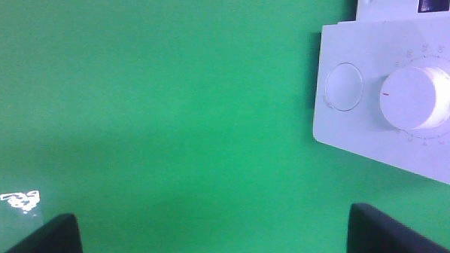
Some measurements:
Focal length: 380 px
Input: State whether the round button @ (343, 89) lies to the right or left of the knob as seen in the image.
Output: Left.
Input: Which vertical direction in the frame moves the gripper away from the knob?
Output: Down.
